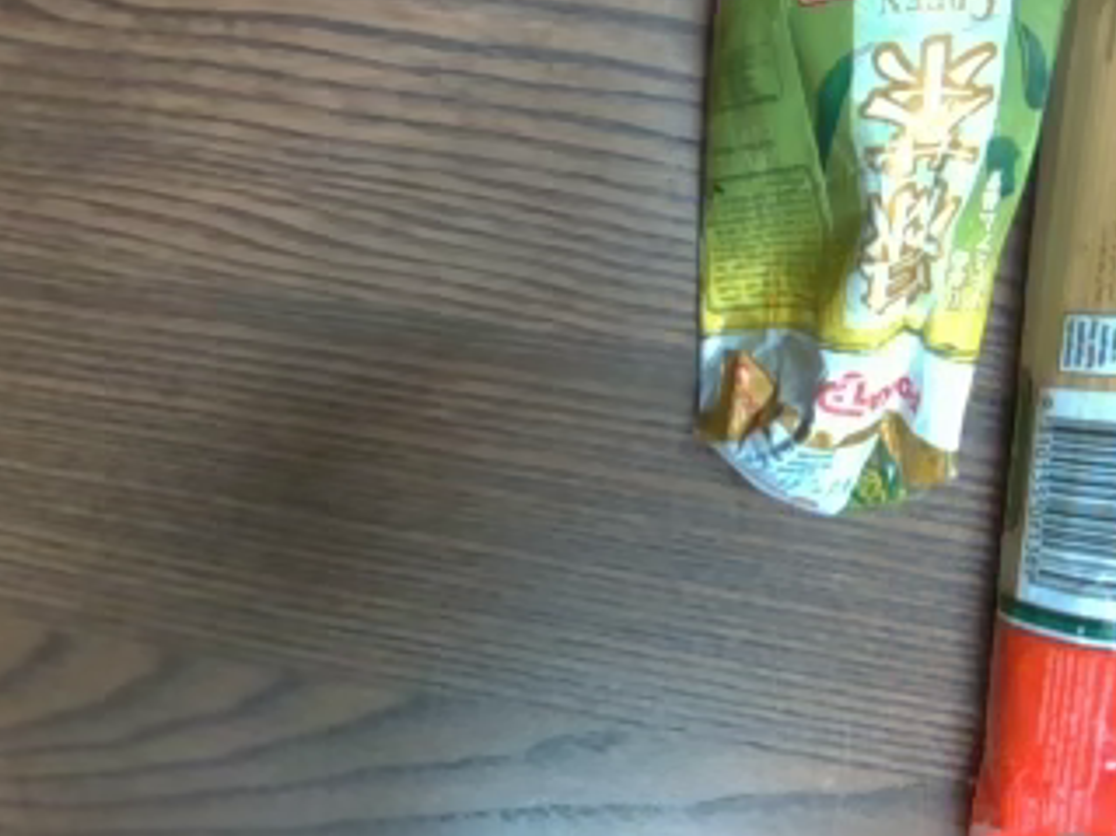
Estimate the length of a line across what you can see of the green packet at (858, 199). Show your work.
Actual size: about 6.1 cm
Edges: (707, 185), (1014, 214)
Apparent size = sqrt((1014 - 707)^2 + (214 - 185)^2) = 308 px
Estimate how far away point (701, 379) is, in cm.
25.2
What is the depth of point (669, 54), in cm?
23.9
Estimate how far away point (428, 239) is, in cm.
25.6
